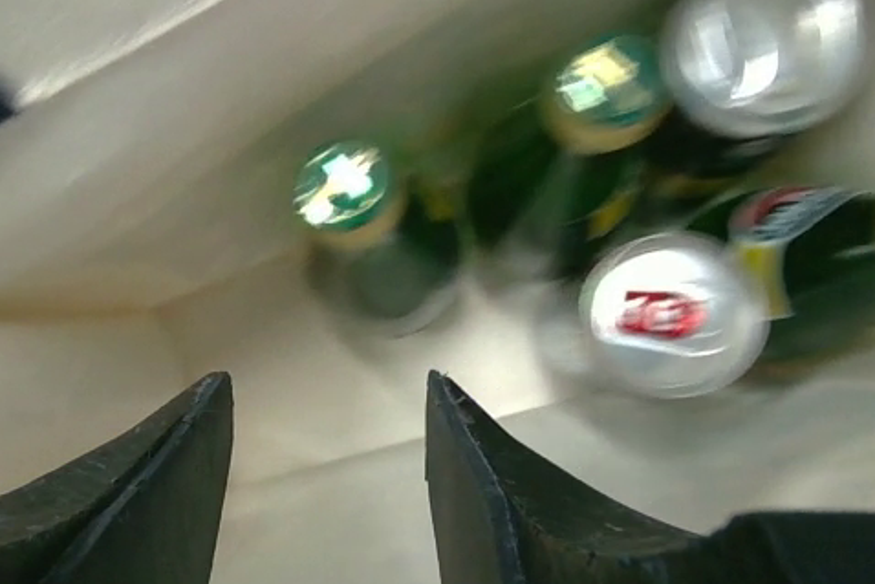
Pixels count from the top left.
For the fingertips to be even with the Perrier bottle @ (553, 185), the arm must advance 10 cm.
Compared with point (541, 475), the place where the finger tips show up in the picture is higher.
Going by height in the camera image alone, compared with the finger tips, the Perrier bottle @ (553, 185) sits higher.
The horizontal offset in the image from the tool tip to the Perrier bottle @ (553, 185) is 7 cm to the right.
